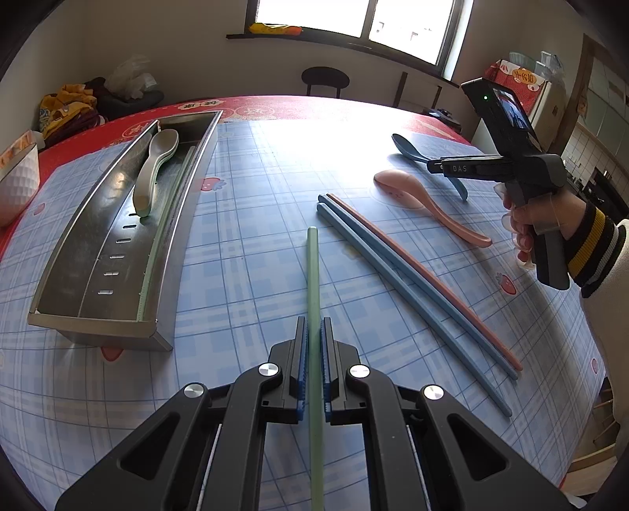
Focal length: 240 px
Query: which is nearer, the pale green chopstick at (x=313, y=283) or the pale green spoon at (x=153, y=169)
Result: the pale green chopstick
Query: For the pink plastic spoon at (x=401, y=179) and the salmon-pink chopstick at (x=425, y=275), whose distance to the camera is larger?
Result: the pink plastic spoon
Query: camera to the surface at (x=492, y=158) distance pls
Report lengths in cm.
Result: 16.1 centimetres
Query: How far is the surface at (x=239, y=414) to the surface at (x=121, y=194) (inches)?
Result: 8.8 inches
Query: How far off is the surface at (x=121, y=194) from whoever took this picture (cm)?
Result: 16.9 centimetres
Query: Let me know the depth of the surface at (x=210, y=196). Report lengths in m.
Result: 0.195 metres
